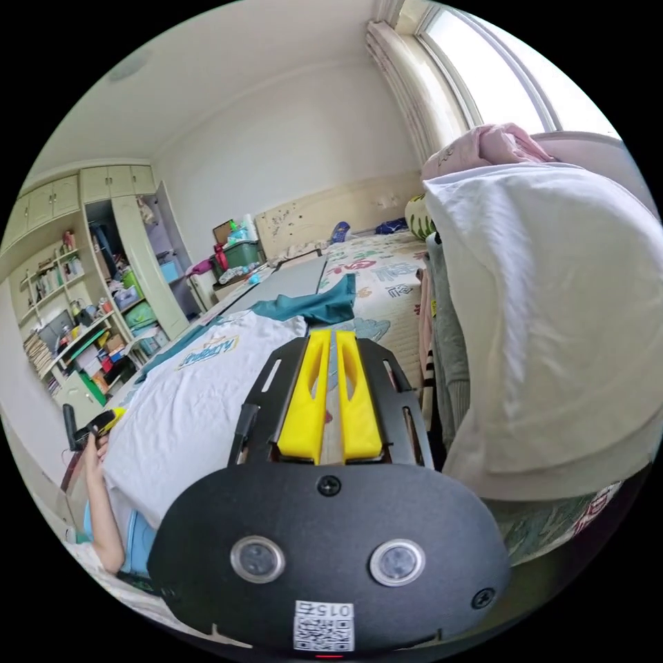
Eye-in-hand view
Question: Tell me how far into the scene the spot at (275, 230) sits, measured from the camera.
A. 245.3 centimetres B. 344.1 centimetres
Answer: A

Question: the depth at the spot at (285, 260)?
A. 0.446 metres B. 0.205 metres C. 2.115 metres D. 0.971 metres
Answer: C

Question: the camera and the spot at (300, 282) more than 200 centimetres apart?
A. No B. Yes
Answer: A

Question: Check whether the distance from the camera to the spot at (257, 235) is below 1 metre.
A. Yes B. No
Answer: B

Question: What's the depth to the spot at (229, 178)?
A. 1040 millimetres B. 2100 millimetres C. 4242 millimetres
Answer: B

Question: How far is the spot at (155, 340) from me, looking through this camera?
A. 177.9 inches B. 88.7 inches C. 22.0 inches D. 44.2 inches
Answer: B

